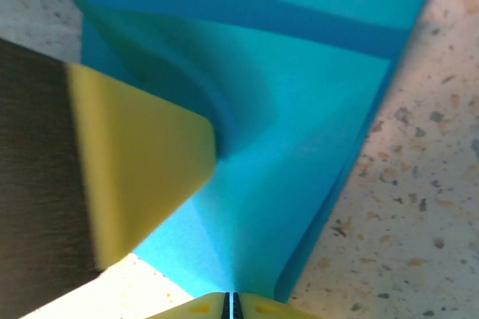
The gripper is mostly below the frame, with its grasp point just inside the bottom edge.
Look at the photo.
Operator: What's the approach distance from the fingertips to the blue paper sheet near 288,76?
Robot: The blue paper sheet near 288,76 is 0.7 centimeters ahead.
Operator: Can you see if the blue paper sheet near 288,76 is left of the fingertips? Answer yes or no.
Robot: no
